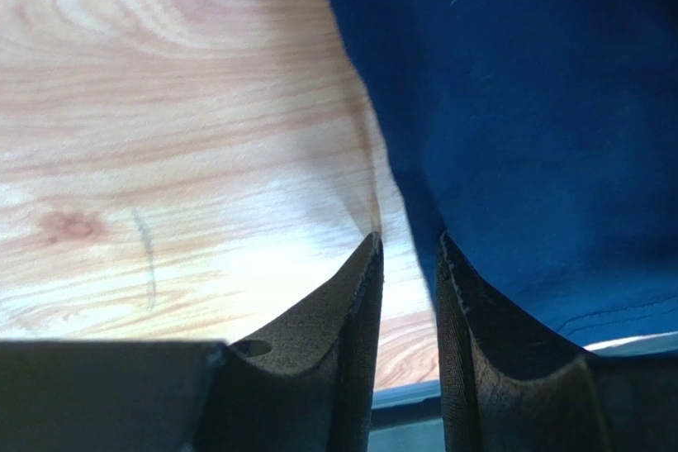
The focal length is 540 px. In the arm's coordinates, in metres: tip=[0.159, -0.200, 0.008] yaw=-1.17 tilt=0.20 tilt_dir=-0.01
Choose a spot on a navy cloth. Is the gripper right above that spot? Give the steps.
Navy cloth: at (640, 43)
Where the gripper would land: (407, 241)
Error right in the picture ≈ 0.050 m
Error up in the picture ≈ 0.060 m
Picture right, in the arm's axes = (cos(yaw), sin(yaw)) = (cos(-1.17), sin(-1.17)) = (0.390, -0.921)
Picture up, in the arm's axes = (-sin(yaw), cos(yaw)) = (0.921, 0.390)
Move = error right × picture right + error up × picture up = 0.050 × (0.390, -0.921) + 0.060 × (0.921, 0.390) = (0.075, -0.023) m
Goal = tip + move = (0.159, -0.200) + (0.075, -0.023) = (0.234, -0.223) m
Distance to move = √(0.075² + (-0.023)²) = 0.078 m
Lined up (within 0.02 m)? 0.078 ≥ 0.02, so no
